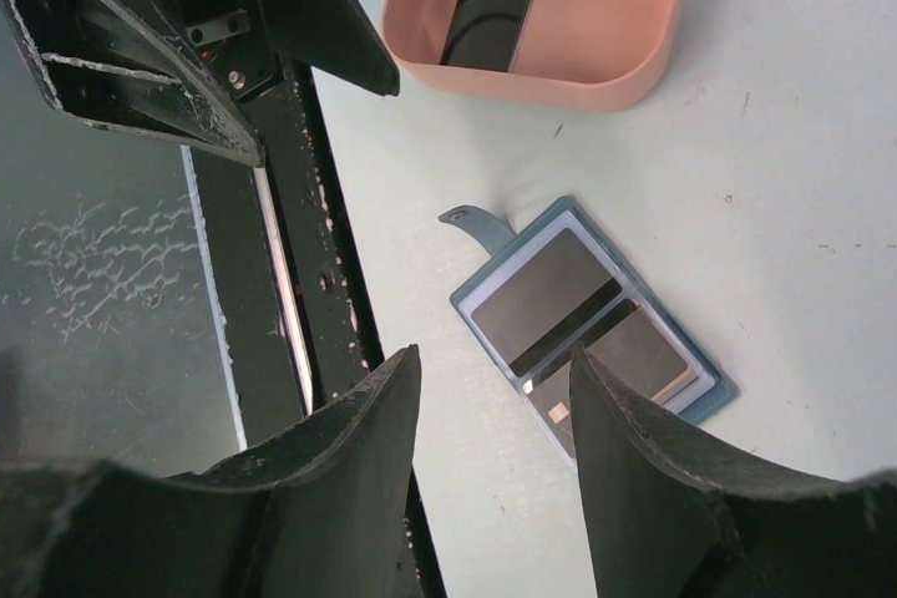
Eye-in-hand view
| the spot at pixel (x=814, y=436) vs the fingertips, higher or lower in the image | Lower. |
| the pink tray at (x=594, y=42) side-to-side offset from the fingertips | Right: 64 millimetres. |
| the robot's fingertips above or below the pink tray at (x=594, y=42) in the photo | Below. |
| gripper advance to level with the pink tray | 267 millimetres. |
